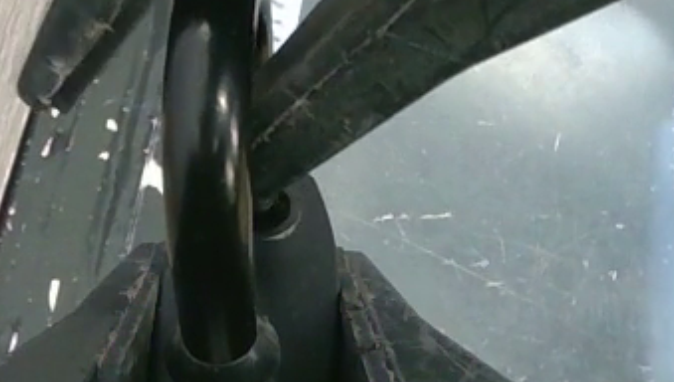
Looking at this photo, what's the depth of the point at (581,341)?
56.9cm

Which lies at the greater depth: the point at (14,285) or the point at (619,209)?
the point at (619,209)

The point at (559,52) and the point at (344,333): which of them is farther from the lens?
the point at (559,52)

What distance separates the point at (500,96) from the camera?
58.0cm

